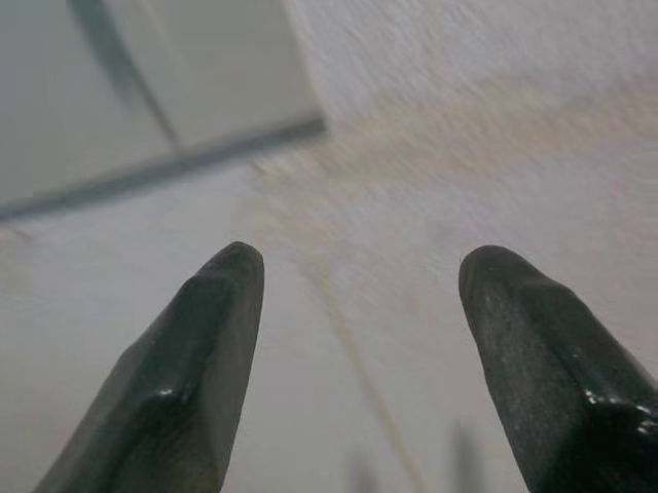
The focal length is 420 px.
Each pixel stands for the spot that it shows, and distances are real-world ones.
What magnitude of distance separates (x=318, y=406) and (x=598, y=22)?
0.737 ft

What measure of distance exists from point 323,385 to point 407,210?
125mm

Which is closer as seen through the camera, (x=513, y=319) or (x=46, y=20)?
(x=513, y=319)

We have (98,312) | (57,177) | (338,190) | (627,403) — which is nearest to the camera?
(627,403)

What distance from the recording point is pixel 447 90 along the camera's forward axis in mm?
138

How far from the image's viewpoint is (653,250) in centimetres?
14.6

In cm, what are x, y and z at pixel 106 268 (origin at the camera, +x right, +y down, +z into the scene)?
(-12.7, 1.5, 23.6)

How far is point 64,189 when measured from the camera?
0.692 ft

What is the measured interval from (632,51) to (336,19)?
0.088 metres

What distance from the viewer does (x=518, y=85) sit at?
13.2 cm

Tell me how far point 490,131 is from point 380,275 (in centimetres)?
7.7

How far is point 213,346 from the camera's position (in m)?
0.063

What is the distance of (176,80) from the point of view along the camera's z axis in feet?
0.524

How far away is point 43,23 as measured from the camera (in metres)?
0.162

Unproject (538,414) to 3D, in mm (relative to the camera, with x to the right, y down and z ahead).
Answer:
(34, 27, 66)

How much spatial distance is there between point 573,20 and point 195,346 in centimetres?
13.3

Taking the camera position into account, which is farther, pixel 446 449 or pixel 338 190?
pixel 446 449

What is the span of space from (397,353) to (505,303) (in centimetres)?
13.9

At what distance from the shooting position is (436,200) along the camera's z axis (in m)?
0.160

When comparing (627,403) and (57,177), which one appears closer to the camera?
(627,403)

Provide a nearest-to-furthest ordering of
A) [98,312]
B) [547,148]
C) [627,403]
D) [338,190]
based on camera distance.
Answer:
[627,403], [547,148], [338,190], [98,312]

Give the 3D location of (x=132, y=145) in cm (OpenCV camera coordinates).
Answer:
(-8.7, -4.3, 18.3)

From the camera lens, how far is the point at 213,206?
19.1 centimetres
